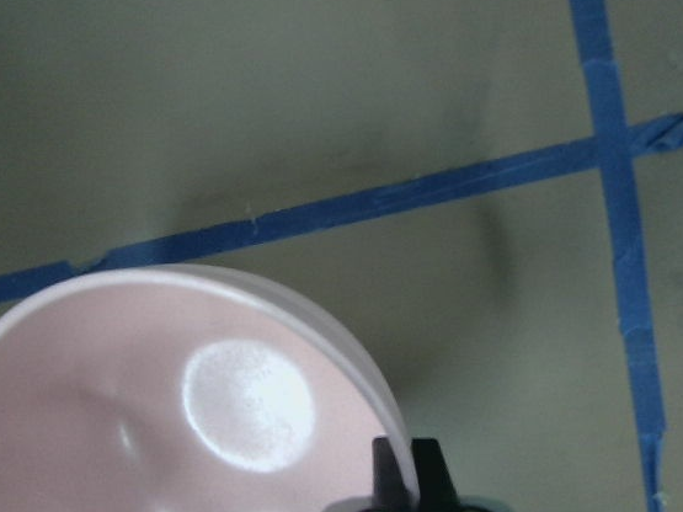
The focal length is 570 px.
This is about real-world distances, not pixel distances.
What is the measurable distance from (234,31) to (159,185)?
57 mm

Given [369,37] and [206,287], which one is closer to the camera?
[206,287]

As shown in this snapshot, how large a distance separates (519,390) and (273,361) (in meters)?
0.090

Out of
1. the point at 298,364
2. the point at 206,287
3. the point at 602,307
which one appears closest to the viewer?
the point at 206,287

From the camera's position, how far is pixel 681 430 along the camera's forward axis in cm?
19.5

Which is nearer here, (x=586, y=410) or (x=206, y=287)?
(x=206, y=287)

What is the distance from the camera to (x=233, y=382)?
0.174m

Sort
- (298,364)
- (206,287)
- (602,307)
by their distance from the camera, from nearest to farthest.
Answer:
(206,287)
(298,364)
(602,307)

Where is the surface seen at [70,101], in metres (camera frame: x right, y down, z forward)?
(-0.092, -0.052, 0.199)

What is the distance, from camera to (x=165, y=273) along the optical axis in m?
0.138

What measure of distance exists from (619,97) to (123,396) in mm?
175

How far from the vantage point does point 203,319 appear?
0.163 meters

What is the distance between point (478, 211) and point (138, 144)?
11.7cm

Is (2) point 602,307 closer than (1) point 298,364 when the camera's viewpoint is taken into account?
No

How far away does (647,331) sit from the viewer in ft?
0.619

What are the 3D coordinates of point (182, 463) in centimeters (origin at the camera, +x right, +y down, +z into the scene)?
(-4.9, 6.4, 17.8)

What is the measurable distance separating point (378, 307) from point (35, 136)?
0.133 m

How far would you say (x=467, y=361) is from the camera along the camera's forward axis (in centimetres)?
20.0

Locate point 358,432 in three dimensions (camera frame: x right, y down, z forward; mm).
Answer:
(5, 50, 162)

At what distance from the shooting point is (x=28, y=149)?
205 mm

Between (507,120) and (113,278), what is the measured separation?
124 mm

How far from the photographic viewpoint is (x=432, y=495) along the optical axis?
0.410ft

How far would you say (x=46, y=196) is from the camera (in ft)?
0.683
